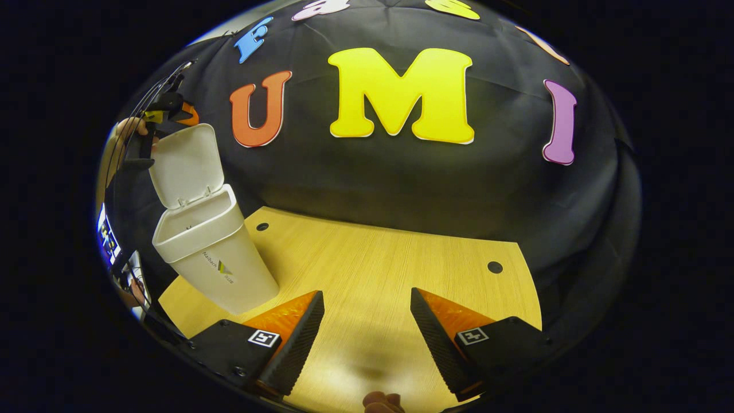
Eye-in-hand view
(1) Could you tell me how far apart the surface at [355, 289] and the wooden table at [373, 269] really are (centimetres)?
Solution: 8.6
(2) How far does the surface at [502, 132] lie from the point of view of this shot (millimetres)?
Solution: 322
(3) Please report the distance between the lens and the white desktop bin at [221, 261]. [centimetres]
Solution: 24.8
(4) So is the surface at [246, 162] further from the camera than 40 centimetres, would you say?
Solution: yep
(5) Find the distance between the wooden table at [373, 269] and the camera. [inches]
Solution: 19.0
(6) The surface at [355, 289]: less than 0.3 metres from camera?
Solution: nope
